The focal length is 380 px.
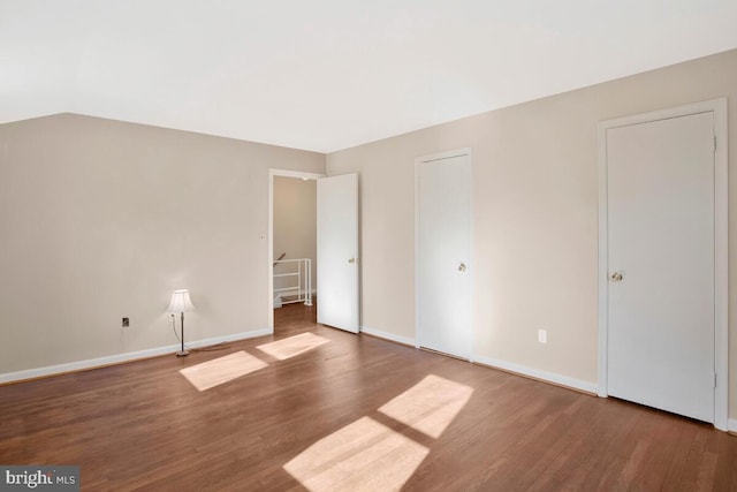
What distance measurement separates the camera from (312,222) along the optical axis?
26.5ft

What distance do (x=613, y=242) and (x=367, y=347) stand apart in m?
2.66

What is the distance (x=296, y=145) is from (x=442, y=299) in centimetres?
273

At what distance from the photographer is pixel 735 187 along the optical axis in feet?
7.86

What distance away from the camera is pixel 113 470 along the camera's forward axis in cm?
206

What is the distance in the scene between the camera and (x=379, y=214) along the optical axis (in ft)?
15.6

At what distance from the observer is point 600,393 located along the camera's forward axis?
9.66 feet

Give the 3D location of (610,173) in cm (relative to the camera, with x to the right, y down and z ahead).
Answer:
(186, -56, 289)

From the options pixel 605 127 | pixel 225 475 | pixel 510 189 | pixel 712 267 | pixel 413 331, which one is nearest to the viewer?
pixel 225 475

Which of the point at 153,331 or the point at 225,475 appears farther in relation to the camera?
the point at 153,331

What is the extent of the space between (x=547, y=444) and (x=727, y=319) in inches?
56.2

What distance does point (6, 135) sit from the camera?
3.25m

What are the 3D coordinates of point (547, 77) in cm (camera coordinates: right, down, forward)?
(135, -127, 284)

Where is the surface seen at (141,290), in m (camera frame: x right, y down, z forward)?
(-2.38, 0.47, 3.95)

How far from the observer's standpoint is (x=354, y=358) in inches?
154

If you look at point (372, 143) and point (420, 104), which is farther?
point (372, 143)

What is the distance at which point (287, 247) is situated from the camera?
7.69 metres

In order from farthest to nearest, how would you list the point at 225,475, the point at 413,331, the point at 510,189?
1. the point at 413,331
2. the point at 510,189
3. the point at 225,475

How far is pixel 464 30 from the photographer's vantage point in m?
2.14

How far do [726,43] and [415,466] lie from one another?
3161 mm

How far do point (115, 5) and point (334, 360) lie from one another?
324cm

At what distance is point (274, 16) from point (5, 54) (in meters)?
1.49

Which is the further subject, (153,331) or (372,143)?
(372,143)
